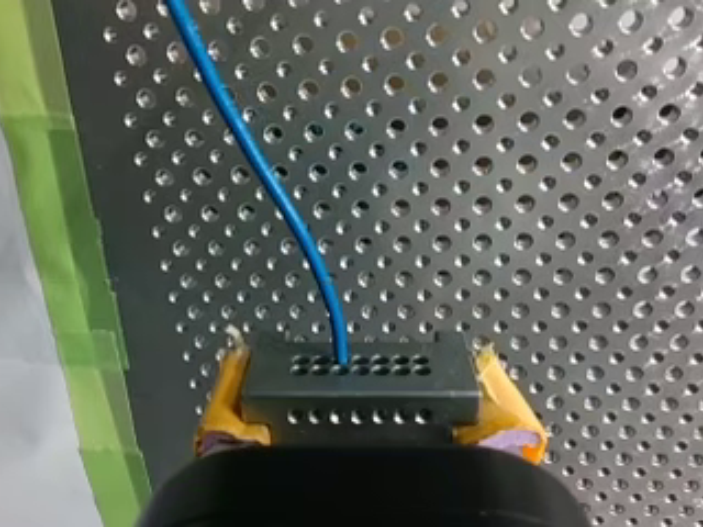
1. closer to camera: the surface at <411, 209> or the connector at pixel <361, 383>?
The connector at pixel <361, 383>.
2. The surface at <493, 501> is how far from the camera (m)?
0.081 m.
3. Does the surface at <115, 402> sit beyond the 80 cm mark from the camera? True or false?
False.
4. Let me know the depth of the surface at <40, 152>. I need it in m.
0.342 m.
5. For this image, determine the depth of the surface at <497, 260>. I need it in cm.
34.1 cm.
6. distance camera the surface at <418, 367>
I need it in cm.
12.8 cm.
